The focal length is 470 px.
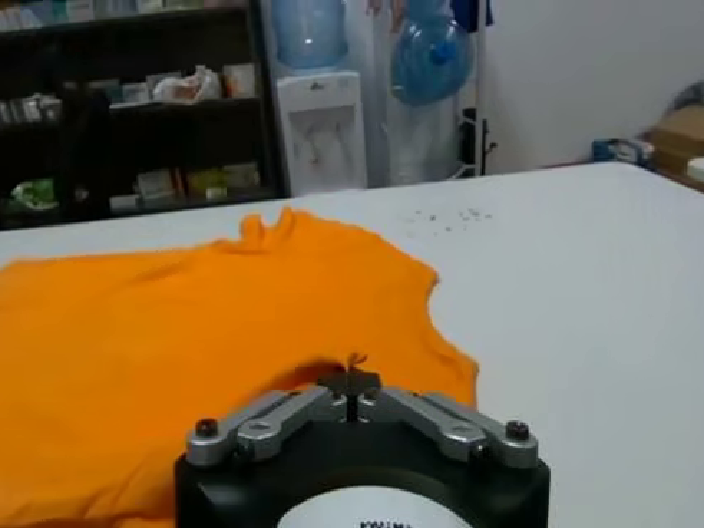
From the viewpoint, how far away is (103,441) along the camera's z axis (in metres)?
0.31

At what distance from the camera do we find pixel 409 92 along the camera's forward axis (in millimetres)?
1680

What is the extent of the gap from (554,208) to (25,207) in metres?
1.99

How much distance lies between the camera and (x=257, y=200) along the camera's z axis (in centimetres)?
188.7

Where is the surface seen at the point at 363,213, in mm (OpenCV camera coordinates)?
(15, -72, 664)

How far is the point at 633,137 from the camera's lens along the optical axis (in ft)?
7.26

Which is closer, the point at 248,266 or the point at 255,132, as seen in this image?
the point at 248,266

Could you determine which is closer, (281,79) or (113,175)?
(281,79)

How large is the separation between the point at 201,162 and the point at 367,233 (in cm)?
163.3

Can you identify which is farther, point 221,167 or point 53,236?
point 221,167

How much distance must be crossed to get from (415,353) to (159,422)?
19.5 centimetres

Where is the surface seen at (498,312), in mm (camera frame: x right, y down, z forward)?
(127, 42, 420)

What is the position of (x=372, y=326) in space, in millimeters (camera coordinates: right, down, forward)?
(17, 54, 410)

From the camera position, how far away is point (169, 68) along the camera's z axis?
1.90 metres

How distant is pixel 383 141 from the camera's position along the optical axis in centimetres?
187.5

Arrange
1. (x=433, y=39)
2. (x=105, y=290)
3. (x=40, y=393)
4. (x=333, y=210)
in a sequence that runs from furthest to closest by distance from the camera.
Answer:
(x=433, y=39), (x=333, y=210), (x=105, y=290), (x=40, y=393)

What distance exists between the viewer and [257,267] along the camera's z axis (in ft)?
1.74

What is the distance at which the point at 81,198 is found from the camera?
55.32 inches

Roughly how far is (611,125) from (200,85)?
179.7cm

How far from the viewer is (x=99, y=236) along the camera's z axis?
678 millimetres

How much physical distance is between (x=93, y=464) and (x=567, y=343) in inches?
13.75

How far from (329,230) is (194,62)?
1647 mm

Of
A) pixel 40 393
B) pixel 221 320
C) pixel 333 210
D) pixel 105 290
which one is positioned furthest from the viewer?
pixel 333 210
